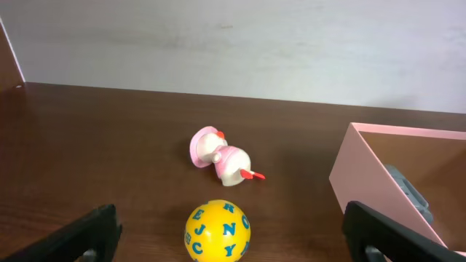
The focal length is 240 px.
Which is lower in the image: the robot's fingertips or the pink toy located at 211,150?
The robot's fingertips.
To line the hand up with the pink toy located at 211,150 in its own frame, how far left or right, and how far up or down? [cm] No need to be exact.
Left by 3cm, down by 11cm.
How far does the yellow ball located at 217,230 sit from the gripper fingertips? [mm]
About 141mm.
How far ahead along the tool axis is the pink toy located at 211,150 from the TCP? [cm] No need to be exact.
About 23cm.
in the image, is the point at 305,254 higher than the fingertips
No.
